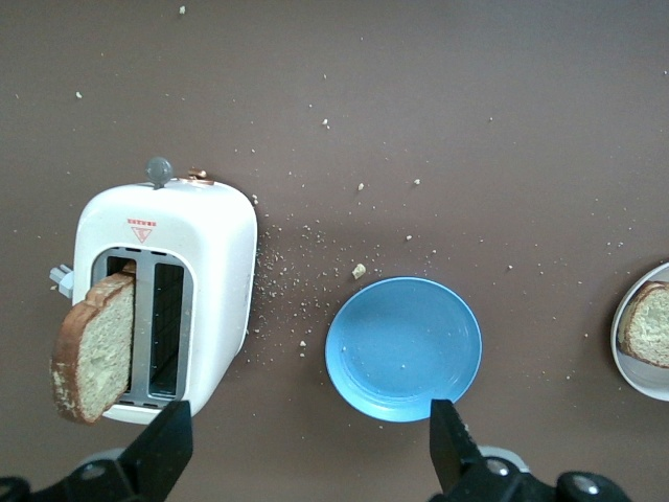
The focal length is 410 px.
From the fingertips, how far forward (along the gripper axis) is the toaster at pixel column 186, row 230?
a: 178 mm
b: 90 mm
a
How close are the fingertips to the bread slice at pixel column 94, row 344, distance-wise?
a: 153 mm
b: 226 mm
b
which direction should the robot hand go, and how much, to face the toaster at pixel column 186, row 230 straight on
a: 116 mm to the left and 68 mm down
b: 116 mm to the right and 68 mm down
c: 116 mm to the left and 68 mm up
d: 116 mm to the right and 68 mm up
c
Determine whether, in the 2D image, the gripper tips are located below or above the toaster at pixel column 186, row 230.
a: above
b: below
b
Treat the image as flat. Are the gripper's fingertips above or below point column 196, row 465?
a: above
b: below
a
